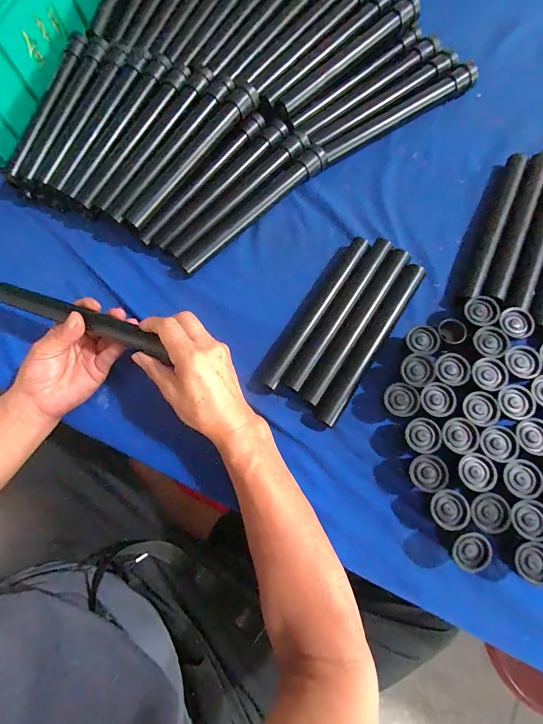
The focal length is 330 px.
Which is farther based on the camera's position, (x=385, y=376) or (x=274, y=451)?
(x=385, y=376)

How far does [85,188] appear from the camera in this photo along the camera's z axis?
1.469ft

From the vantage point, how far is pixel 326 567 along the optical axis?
0.290 meters

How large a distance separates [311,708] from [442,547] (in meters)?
0.185

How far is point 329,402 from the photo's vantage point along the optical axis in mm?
369

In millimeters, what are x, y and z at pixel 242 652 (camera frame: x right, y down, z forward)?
(-33, 336, 387)

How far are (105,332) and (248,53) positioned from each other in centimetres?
46.3

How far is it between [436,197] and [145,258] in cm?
40.1

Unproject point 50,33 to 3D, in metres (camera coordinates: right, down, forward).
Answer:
(-0.325, -0.482, 0.492)

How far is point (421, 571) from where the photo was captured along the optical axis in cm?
33.3

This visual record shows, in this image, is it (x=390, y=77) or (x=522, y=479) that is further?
(x=390, y=77)

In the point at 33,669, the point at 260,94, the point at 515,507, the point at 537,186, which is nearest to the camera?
the point at 33,669

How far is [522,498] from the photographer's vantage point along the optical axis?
12.37 inches

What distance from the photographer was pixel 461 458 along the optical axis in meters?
0.330

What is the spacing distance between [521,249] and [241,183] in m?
0.361

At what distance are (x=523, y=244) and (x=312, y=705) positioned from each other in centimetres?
49.6

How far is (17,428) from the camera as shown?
1.188 ft

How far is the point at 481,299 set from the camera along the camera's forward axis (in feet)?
1.223

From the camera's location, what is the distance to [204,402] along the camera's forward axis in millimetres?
313

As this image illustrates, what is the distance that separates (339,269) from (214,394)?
0.740ft

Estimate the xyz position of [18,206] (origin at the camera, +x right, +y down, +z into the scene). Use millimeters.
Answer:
(-365, -224, 482)

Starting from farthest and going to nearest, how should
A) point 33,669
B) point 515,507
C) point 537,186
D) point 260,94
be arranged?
1. point 260,94
2. point 537,186
3. point 515,507
4. point 33,669

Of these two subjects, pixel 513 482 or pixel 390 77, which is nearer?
pixel 513 482
